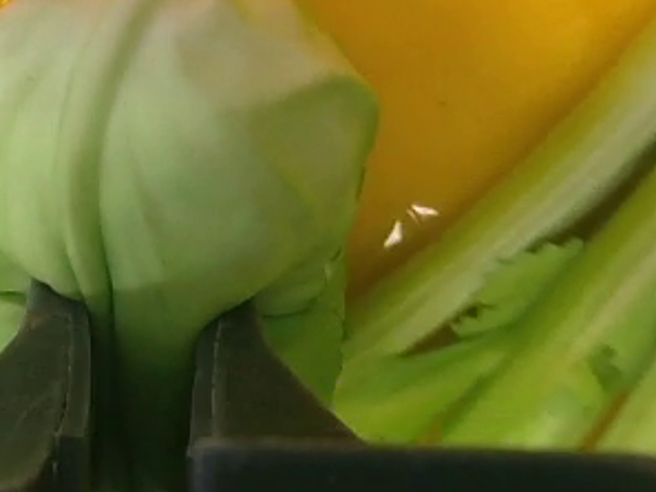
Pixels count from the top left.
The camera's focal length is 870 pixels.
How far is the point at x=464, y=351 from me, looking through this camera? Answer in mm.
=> Roughly 192mm.
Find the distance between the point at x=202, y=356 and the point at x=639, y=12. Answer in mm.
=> Roughly 116mm.
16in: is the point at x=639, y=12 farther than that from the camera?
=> No.
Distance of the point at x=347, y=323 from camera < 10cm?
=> No.
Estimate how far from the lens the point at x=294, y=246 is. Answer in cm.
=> Roughly 12.0cm.
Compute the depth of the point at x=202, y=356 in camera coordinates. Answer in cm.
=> Roughly 10.4cm.
